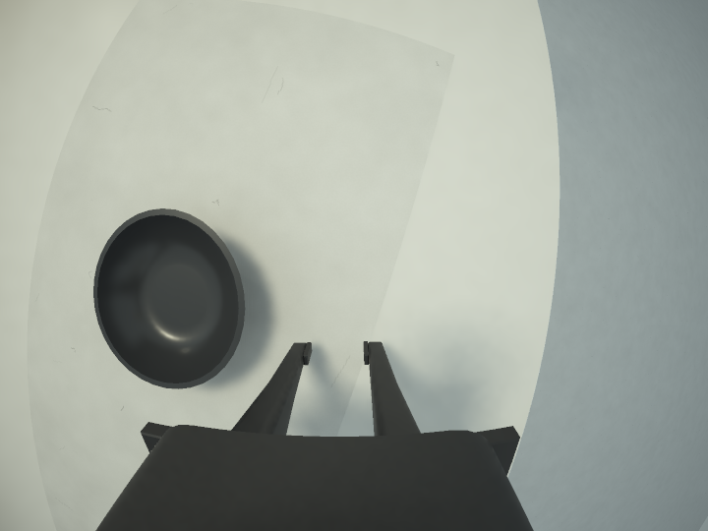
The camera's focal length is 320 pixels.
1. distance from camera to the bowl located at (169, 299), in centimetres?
The camera is 15.4 cm from the bowl located at (169, 299).
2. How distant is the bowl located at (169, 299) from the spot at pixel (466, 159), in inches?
The distance is about 7.1 in.
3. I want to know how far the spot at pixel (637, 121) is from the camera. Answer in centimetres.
Estimated at 86.3 cm.
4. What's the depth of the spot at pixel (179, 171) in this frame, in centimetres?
15.6 cm.
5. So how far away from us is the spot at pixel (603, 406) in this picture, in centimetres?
The camera is 88.0 cm from the spot at pixel (603, 406).
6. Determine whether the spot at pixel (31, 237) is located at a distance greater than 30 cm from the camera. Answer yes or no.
No.
